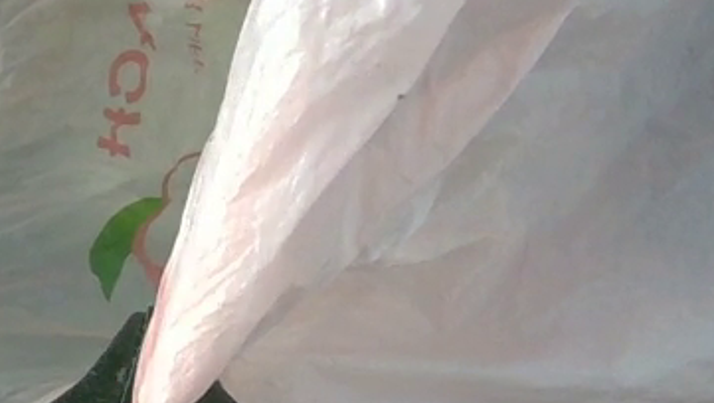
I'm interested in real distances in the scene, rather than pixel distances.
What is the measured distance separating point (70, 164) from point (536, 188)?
0.446 feet

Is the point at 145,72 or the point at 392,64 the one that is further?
the point at 145,72

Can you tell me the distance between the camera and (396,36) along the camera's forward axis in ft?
0.36

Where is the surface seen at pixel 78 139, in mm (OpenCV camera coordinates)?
(-86, -19, 255)

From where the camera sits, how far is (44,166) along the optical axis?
0.25m

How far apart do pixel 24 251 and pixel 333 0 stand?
0.537ft

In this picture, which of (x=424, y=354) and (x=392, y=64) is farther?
(x=424, y=354)

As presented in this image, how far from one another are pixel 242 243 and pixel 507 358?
0.530 feet

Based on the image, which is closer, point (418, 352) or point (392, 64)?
point (392, 64)

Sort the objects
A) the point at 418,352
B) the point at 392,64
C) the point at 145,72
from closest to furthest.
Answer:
1. the point at 392,64
2. the point at 418,352
3. the point at 145,72

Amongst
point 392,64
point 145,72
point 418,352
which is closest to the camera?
point 392,64

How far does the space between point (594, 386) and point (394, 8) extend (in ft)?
0.57

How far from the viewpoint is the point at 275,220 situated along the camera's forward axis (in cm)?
10.3

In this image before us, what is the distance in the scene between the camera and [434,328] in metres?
0.24

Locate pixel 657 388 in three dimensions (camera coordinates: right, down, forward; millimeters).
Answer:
(82, 53, 258)

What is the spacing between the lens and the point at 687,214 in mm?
267

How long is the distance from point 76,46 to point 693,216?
18.7cm

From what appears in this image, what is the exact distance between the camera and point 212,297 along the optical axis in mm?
98

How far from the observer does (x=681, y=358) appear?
25.9 centimetres

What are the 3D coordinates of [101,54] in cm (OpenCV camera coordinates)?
(-8.0, -4.6, 25.9)

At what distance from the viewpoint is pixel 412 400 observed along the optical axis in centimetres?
24.0

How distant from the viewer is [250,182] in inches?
4.08
